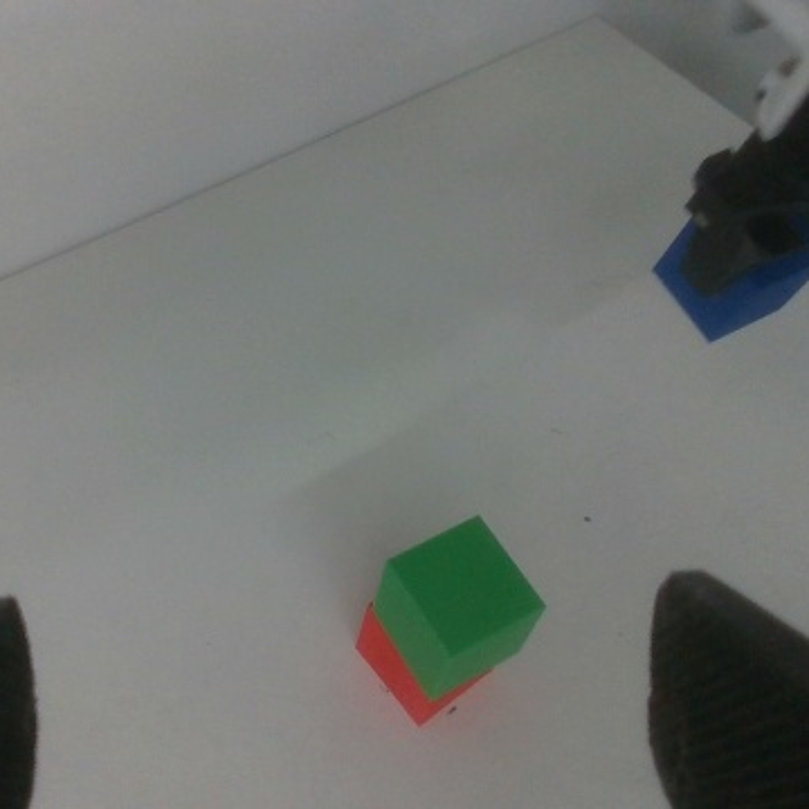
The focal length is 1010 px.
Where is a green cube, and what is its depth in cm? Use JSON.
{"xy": [457, 603], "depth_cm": 42.1}
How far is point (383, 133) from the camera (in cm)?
78.1
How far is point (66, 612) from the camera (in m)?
0.525
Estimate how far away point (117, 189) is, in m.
0.638
